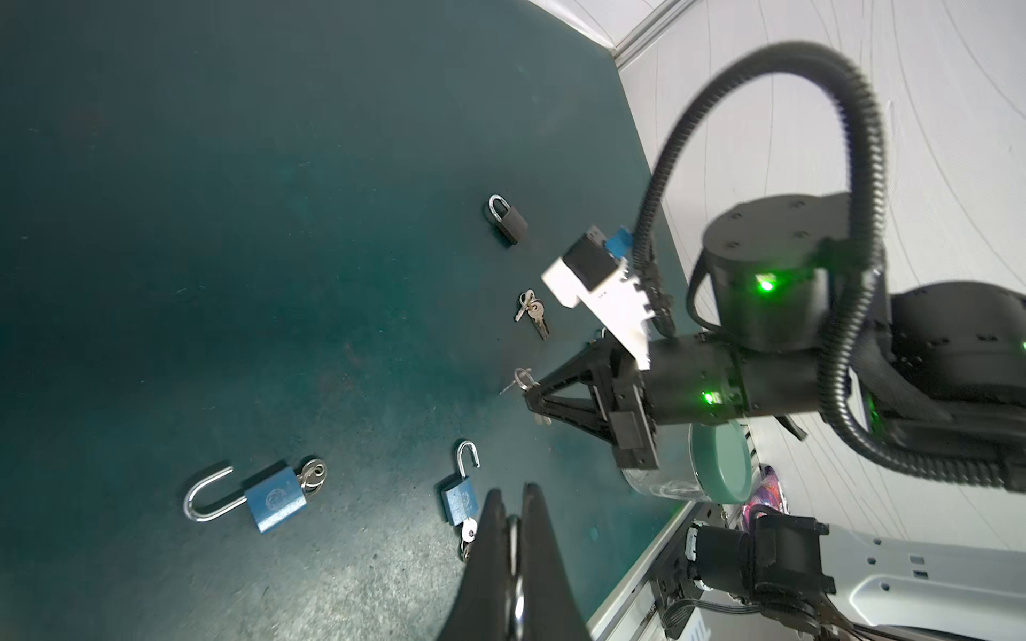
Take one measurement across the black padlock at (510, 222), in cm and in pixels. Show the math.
Physical span ≈ 5.3 cm
Endpoints: (489, 197), (523, 238)
Span in pixels = √((523 − 489)² + (238 − 197)²) = 53 px
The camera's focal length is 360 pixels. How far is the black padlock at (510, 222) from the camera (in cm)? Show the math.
Depth = focal length × physical span / span in pixels = 360 × 5.3 / 53 = 36.0 cm
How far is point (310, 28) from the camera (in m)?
0.301
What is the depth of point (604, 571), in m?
0.358
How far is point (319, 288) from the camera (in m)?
0.254
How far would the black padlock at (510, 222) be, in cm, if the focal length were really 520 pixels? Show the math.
Depth = focal length × physical span / span in pixels = 520 × 5.3 / 53 = 52.0 cm
